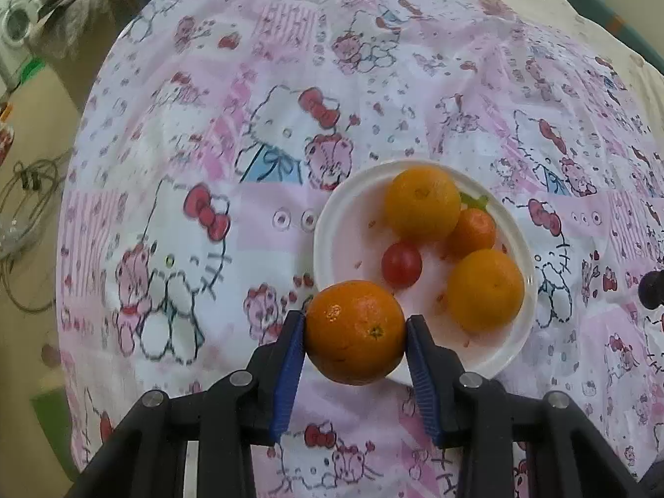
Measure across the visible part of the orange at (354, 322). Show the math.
Physical size ~ 4.1 cm
Edges: (354, 280), (354, 385)
Size in the image = 385 - 280 = 105 px
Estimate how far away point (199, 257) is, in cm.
19.4
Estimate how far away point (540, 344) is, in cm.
23.7
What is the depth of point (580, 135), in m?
0.36
